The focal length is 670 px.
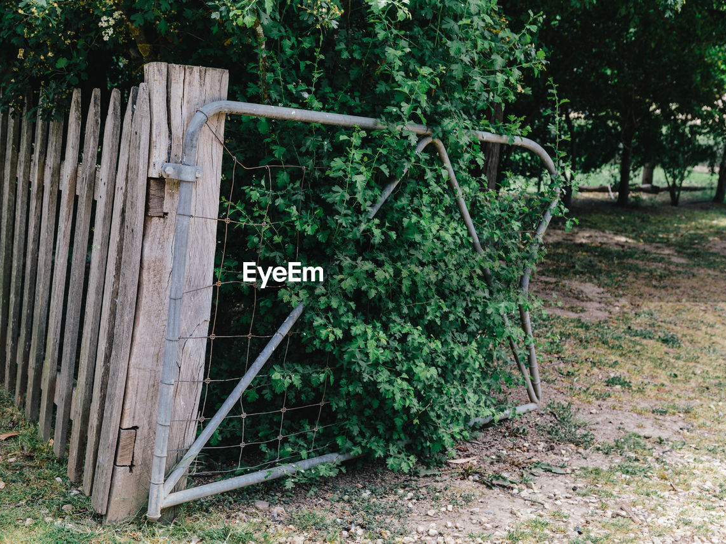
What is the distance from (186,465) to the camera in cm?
310

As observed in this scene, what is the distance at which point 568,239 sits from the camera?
43.5 feet

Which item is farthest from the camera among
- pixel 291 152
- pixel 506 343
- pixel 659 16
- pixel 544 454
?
pixel 659 16

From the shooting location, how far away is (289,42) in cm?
335

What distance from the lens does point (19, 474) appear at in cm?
343

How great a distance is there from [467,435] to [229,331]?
154 cm

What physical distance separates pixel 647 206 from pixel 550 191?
15387 mm

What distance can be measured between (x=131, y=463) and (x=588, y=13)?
10923 mm

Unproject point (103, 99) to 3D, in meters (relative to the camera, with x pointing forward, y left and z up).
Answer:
(4.85, 1.91, 1.27)

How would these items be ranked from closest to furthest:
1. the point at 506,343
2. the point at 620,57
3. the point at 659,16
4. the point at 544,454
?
the point at 544,454 → the point at 506,343 → the point at 659,16 → the point at 620,57

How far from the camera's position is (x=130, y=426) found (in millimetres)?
3023

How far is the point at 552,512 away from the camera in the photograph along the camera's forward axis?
365 centimetres

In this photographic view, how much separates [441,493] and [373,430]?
20.2 inches

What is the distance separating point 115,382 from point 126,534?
0.69m

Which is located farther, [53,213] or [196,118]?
[53,213]

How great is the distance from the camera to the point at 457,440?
431cm

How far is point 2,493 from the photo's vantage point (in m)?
3.22

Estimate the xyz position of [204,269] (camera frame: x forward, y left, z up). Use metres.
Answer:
(3.12, 0.74, 0.01)

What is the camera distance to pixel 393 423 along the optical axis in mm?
3828

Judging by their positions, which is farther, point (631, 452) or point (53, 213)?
point (631, 452)

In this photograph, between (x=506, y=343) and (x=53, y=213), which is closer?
(x=53, y=213)

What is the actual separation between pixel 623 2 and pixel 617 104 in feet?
28.6

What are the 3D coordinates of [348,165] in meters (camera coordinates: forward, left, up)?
(3.33, 0.07, 0.53)
